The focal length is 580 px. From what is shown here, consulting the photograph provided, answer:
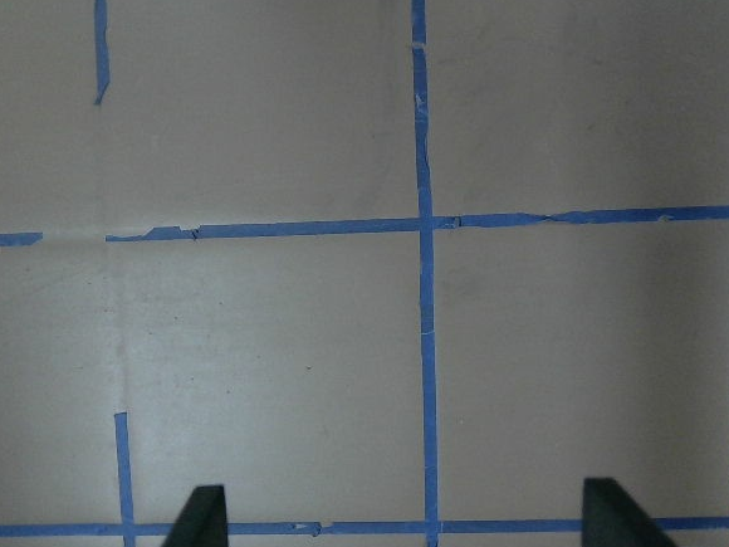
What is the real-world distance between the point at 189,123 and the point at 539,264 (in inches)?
11.42

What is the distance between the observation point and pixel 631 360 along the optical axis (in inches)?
17.69

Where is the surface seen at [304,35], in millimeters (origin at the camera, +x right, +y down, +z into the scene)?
(-45, -180, 445)

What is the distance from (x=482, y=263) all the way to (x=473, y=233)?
2.4cm

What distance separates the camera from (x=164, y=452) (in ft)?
1.535

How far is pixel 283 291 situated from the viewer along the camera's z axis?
1.499 feet

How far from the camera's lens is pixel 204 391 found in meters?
0.464

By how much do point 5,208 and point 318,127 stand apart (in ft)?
0.845

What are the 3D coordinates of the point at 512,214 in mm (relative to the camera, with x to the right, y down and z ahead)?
(112, -45, 447)

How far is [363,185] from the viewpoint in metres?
0.449

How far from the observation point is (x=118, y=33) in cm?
45.0

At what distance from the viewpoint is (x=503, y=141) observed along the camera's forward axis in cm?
44.4

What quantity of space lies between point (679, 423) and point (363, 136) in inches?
12.90

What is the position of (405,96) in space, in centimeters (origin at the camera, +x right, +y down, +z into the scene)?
(3.1, -13.4, 44.4)

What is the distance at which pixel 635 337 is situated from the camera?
0.448 metres

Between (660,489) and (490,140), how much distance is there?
11.86 inches

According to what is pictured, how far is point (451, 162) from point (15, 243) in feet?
1.148

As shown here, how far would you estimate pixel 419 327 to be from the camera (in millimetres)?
454
